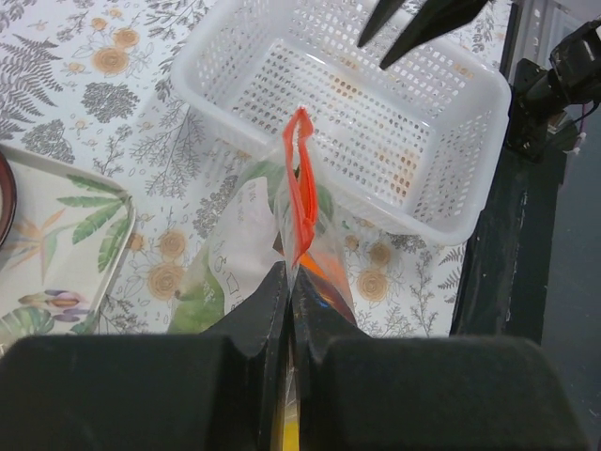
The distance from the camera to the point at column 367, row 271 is 18 in.
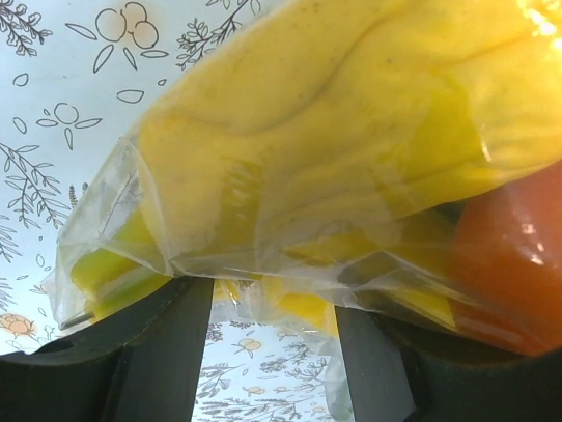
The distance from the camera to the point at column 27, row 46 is 5 in.
